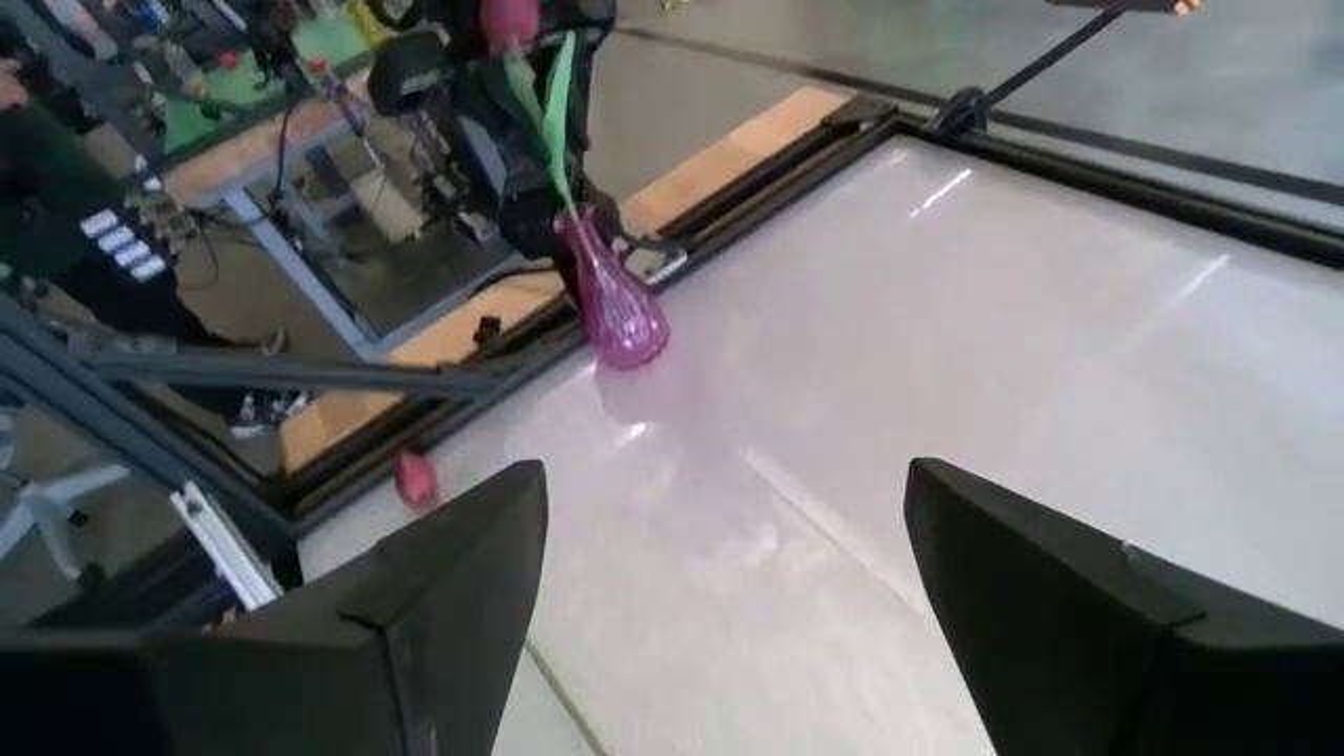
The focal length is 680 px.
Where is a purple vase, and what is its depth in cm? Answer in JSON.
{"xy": [626, 328], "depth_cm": 59.5}
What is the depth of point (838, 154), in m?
0.71
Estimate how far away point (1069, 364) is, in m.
0.47
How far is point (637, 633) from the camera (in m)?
0.44
